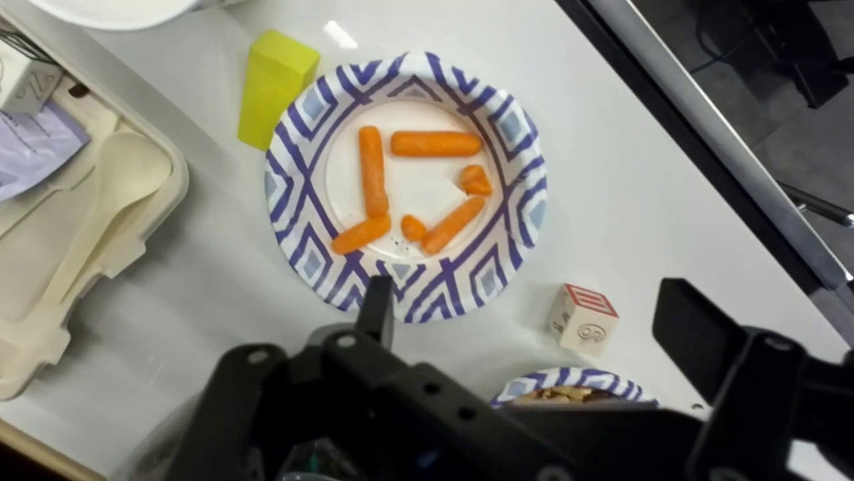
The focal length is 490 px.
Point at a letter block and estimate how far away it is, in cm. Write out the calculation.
Position in the image: (584, 321)
Endpoints: (552, 306), (610, 333)
Apparent size = √((610 - 552)² + (333 - 306)²) = 64 px
Physical size ≈ 3.9 cm
Distance = focal length · physical size / apparent size = 490 · 3.9 / 64 = 29.9 cm
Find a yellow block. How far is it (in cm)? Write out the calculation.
Position in the image: (276, 86)
Endpoints: (242, 141), (293, 39)
Apparent size = √((293 - 242)² + (141 - 39)²) = 114 px
Physical size ≈ 6.3 cm
Distance = focal length · physical size / apparent size = 490 · 6.3 / 114 = 27.1 cm
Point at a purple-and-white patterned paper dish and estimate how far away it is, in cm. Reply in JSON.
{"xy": [524, 161], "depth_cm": 25.2}
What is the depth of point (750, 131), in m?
1.087
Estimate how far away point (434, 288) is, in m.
0.291
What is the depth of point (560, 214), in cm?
30.2
